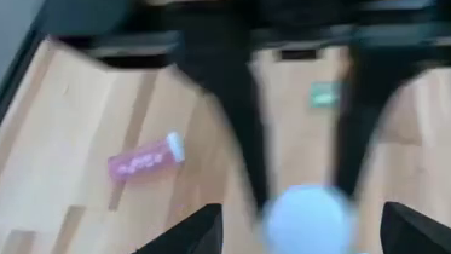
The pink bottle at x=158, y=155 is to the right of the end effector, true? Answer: no
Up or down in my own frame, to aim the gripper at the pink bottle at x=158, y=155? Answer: down
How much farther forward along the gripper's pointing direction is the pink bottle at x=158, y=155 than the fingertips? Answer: 8.8 in
